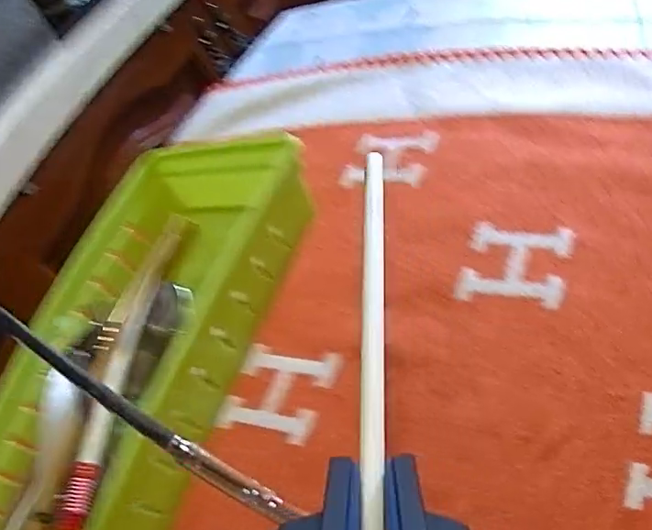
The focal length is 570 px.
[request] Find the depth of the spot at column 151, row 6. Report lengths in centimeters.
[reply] 49.5 centimeters from the camera.
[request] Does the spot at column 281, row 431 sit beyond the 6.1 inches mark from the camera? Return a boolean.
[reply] True
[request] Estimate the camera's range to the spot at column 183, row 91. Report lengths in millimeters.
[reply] I'd say 577 millimeters.
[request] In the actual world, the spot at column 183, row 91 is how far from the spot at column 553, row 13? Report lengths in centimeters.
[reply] ~38.2 centimeters
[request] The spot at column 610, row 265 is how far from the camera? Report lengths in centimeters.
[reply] About 21.7 centimeters.
